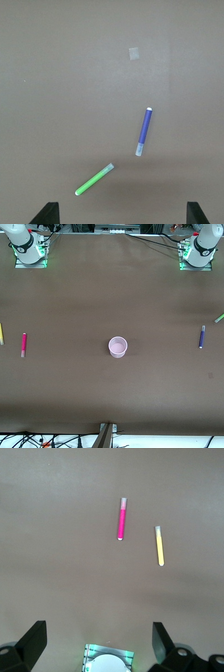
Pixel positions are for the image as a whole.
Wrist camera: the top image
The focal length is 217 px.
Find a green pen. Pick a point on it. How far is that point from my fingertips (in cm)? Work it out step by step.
Where the fingertips would meet: at (123, 207), depth ≈ 16.4 cm
Green pen: at (94, 179), depth ≈ 59.3 cm
Ahead = object depth - fingertip depth = 59.3 - 16.4 = 42.9 cm
Right of the fingertips ≈ -10.5 cm
Down from the fingertips ≈ 8.6 cm
Total distance = sqrt(ahead^2 + right^2 + down^2) = sqrt(42.9^2 + (-10.5)^2 + 8.6^2) = 45.0 cm
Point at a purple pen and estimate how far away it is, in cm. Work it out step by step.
Location: (144, 131)
Opposite edges: (138, 156), (149, 107)
Span in the image = sqrt((149 - 138)^2 + (156 - 107)^2) = 50 px
Actual span ≈ 13.5 cm
Depth = focal length * actual span / span in the image = 217 * 13.5 / 50 = 58.6 cm
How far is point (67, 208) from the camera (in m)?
0.616
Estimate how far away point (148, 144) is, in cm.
58.9
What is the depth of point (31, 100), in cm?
58.7
